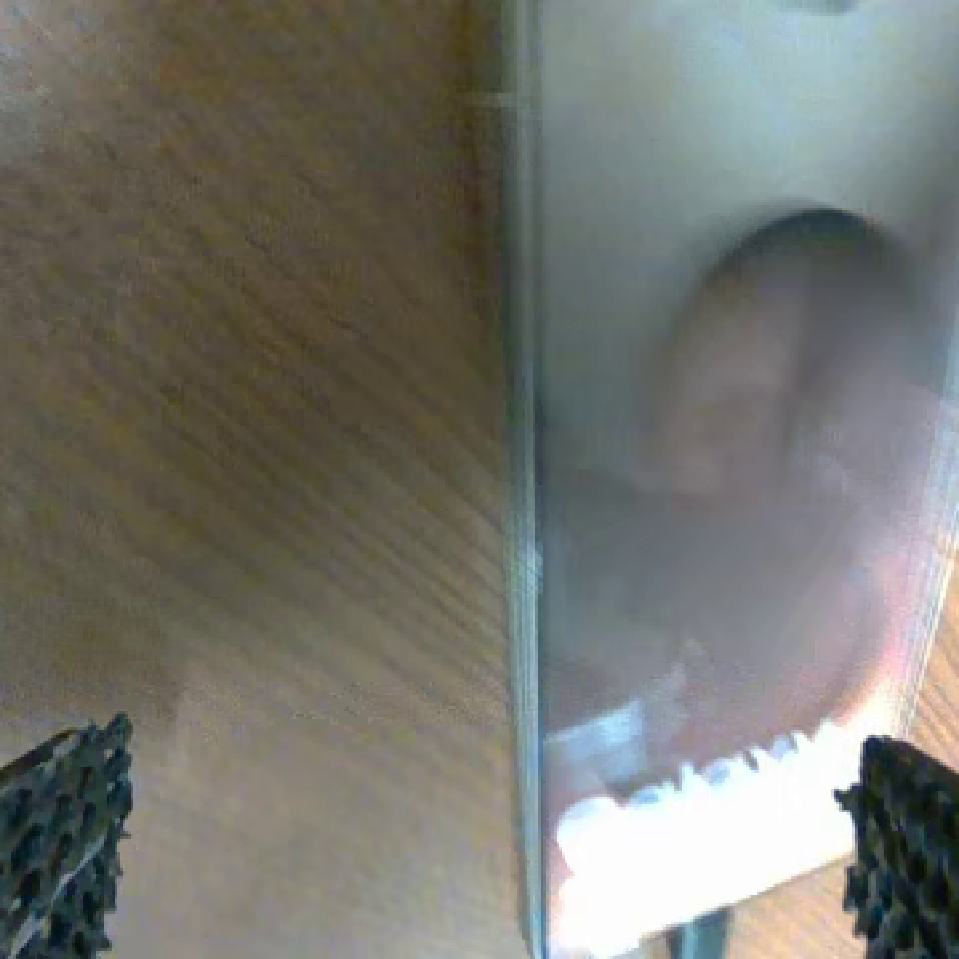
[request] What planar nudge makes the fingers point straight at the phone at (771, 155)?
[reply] To center the phone at (771, 155) on the tool axis, the gripper moves 3.8cm to the right and 6.0cm up.
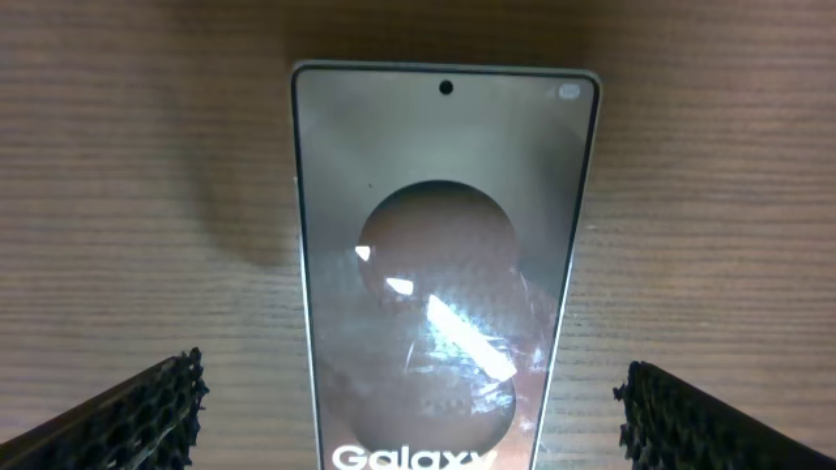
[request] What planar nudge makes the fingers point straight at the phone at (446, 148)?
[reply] To center the phone at (446, 148) on the tool axis, the gripper moves 0.7cm to the right and 4.4cm up.
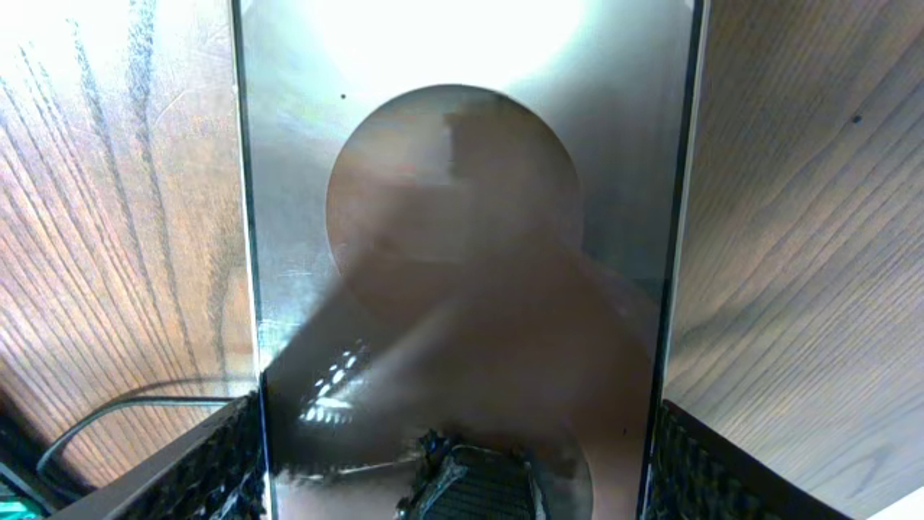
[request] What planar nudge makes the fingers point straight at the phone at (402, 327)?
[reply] To center the phone at (402, 327) on the tool axis, the gripper moves 1.1cm to the left and 2.4cm up.
